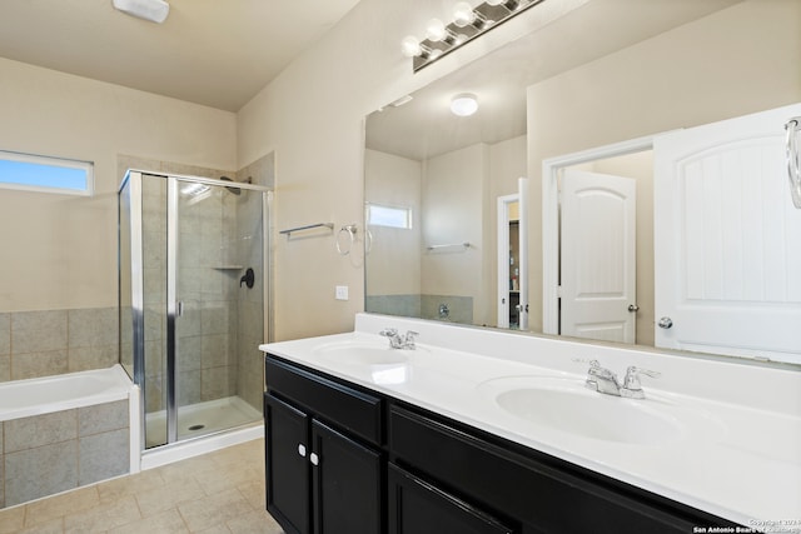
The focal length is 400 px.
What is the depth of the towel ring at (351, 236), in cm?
237.6
